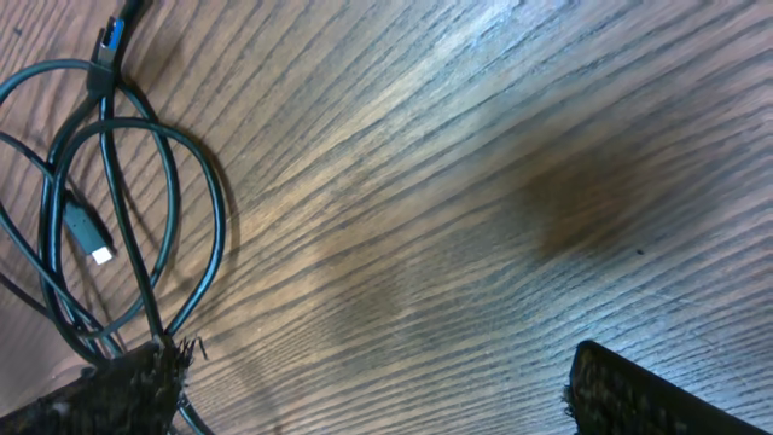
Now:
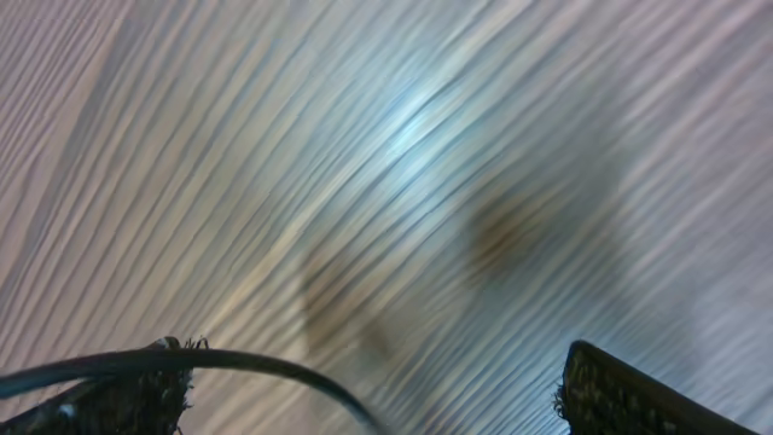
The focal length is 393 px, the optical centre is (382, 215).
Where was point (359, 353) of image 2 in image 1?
[482, 229]
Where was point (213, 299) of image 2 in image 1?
[315, 130]
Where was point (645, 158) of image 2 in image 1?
out of view
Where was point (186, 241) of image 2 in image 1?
[295, 51]
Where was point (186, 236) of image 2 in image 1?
[296, 44]
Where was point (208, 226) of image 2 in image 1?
[325, 35]
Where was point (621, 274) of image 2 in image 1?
out of view
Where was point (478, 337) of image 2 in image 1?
[652, 243]
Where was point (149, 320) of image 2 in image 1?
[237, 143]
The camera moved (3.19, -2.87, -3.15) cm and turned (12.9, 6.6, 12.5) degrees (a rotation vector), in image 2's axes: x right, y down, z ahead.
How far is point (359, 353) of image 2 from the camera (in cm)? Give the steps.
In image 1: (482, 229)
Lens distortion: small
Without the rotation = (482, 229) rotated by (-12.9, -6.6, -12.5) degrees = (448, 300)
Disparity in x = 448 − 359 = 89 px
Pixels from centre = 448 − 382 = 66 px
Depth = (focal length × move right − pixels from centre × move ahead) / disparity = (393 × 3.19 − 66 × (-3.15)) / 89 = (1253.67 − (-207.9)) / 89 = 1461.57 / 89 = 16.4 cm
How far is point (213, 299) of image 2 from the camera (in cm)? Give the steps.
In image 1: (315, 130)
Lens distortion: small
Without the rotation = (315, 130) rotated by (-12.9, -6.6, -12.5) degrees = (262, 240)
Disparity in y = 240 − 299 = -59 px
Pixels from centre = 240 − 215 = 25 px
Depth = (focal length × move down − pixels from centre × move ahead) / disparity = (393 × (-2.87) − 25 × (-3.15)) / (-59) = (-1127.91 − (-78.75)) / (-59) = -1049.16 / (-59) = 17.8 cm
